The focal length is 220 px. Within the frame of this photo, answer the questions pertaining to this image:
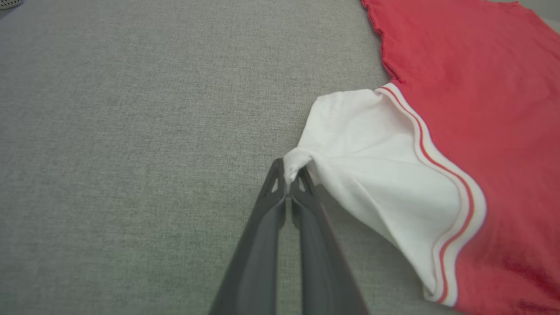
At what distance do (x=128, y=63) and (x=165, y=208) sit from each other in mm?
125

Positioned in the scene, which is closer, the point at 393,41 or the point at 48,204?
the point at 48,204

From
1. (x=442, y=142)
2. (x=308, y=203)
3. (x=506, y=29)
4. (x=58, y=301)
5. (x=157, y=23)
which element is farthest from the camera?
(x=506, y=29)

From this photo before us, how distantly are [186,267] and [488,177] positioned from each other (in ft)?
0.66

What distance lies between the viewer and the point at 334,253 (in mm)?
61

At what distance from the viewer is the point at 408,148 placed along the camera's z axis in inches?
5.70

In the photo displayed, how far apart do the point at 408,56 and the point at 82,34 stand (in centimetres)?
29.9

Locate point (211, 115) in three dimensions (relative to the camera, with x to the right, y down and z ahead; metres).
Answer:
(-0.047, -0.024, 0.149)

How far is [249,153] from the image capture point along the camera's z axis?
13.8 centimetres

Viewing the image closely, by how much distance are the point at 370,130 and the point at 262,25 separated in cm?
14.5

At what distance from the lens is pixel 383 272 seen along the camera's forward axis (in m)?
0.12

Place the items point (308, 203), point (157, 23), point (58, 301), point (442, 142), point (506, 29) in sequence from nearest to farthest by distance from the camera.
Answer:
1. point (308, 203)
2. point (58, 301)
3. point (442, 142)
4. point (157, 23)
5. point (506, 29)

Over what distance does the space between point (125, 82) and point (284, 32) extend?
0.14 metres

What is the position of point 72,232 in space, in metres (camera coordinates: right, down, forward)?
(-0.111, 0.044, 0.109)

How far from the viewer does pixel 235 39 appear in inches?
7.52

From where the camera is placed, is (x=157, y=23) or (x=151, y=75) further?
(x=157, y=23)

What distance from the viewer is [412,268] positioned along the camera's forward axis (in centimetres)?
11.9

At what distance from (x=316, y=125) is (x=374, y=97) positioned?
54 millimetres

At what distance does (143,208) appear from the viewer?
0.387 ft

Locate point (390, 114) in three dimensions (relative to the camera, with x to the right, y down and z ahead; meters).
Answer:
(0.083, -0.027, 0.157)

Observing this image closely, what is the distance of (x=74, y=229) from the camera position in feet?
0.36

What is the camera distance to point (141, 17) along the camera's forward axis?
0.656 feet
